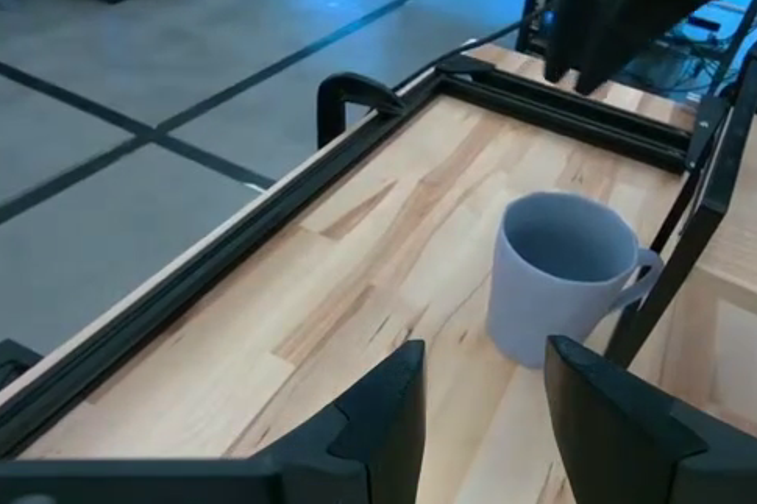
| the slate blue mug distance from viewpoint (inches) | 14.2 |
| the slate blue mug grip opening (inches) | 4.4 |
